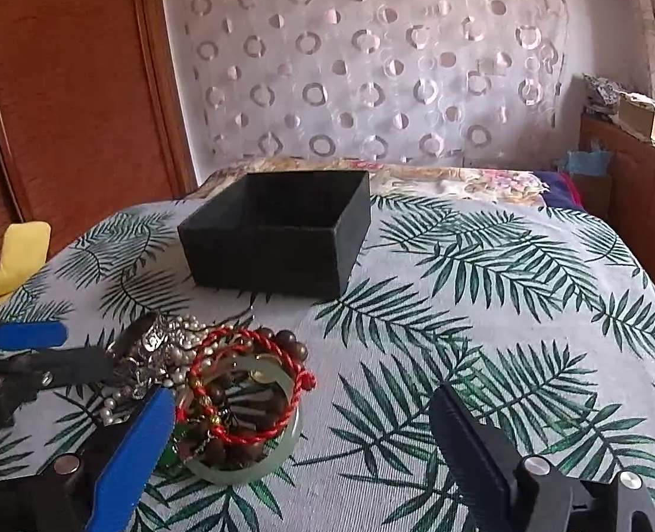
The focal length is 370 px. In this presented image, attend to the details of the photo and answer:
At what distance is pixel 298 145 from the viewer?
85.87 inches

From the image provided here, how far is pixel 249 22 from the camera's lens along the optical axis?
1805 millimetres

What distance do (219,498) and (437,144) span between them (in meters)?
2.153

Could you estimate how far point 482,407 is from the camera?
17.2cm

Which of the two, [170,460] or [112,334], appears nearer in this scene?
[170,460]

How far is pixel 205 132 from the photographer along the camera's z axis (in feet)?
7.325

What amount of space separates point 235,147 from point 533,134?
1.844m

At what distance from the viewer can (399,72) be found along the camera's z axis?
6.008 ft

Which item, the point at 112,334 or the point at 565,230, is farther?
the point at 565,230

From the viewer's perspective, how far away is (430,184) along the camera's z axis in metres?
1.249

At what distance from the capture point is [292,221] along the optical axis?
365mm

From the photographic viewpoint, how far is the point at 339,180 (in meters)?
0.339

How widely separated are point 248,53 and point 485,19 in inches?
54.70

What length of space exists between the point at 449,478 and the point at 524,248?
0.766 feet

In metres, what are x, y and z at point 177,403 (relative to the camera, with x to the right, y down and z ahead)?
(-0.079, 0.072, 0.173)

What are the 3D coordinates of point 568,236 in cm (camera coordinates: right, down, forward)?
(24.7, -3.4, 31.6)

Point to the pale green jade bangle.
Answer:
(245, 472)

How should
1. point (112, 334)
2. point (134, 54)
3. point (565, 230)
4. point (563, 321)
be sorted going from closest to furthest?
point (563, 321)
point (112, 334)
point (565, 230)
point (134, 54)
